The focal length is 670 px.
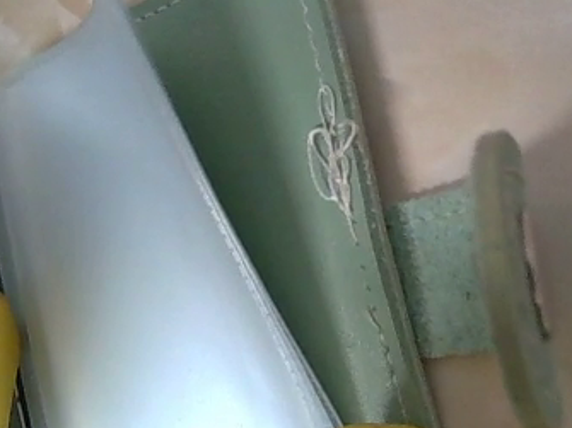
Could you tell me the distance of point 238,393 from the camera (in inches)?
4.11

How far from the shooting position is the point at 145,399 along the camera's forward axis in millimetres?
117

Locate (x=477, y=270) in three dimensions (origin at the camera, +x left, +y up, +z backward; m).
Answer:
(-0.024, -0.007, -0.083)

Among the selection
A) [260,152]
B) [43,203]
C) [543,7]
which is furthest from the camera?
[43,203]

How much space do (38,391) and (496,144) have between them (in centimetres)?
9.8

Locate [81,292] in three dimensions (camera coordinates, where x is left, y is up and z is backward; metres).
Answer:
(0.035, -0.014, -0.124)

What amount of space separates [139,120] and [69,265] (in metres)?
0.031

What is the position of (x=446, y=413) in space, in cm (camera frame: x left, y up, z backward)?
(-2.2, -2.7, -9.0)

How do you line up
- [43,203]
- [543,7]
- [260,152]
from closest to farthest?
[543,7], [260,152], [43,203]

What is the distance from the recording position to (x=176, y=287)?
11.0cm

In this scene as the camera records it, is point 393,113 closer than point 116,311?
Yes

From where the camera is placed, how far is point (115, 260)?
118 millimetres

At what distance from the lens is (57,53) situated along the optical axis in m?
0.122

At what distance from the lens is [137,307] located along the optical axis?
116mm

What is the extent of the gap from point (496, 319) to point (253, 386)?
0.129 ft

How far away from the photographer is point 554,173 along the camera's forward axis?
0.079 m

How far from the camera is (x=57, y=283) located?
0.419ft

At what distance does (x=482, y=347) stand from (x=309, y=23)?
5.0cm

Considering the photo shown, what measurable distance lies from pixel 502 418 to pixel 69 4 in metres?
0.108

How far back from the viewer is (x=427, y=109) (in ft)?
0.293

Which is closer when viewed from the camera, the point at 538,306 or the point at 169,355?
the point at 538,306

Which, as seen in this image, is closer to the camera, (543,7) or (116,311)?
(543,7)

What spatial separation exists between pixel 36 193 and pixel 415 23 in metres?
0.077
